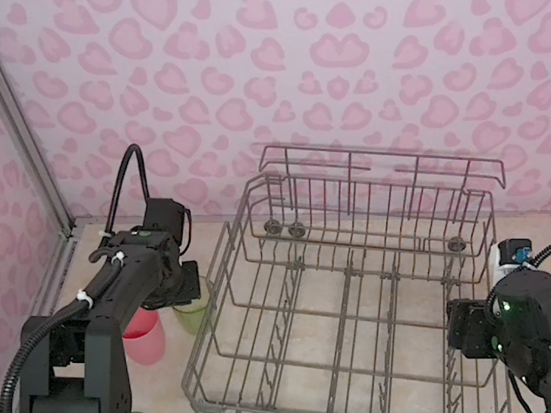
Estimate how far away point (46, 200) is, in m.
1.181
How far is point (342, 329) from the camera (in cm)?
100.6
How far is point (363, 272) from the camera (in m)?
1.096
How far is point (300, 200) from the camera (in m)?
1.132
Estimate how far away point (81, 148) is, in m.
1.124
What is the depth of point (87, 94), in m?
1.036
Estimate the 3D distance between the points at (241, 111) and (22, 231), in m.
0.493
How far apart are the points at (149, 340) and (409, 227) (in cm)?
55.0
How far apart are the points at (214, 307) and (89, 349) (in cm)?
37.6
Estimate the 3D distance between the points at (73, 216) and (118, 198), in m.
0.506
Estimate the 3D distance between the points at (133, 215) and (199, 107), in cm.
33.1
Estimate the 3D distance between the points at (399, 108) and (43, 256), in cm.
79.7
